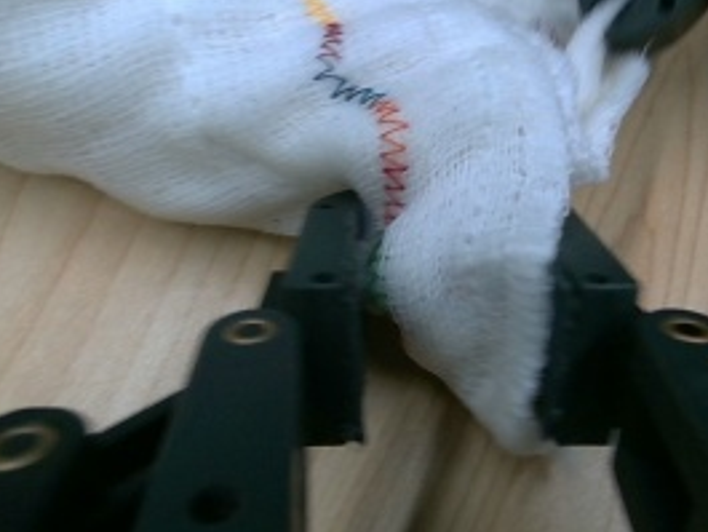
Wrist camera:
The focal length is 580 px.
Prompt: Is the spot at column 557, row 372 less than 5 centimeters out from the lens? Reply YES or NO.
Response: NO

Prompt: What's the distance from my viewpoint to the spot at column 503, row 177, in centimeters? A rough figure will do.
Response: 8 centimeters

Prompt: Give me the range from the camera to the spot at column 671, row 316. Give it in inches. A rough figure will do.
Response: 3 inches

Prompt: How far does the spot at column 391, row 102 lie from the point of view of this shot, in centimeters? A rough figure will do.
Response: 9 centimeters

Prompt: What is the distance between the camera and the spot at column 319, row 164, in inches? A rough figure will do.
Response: 3 inches

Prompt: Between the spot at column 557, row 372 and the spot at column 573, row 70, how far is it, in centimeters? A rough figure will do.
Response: 6 centimeters

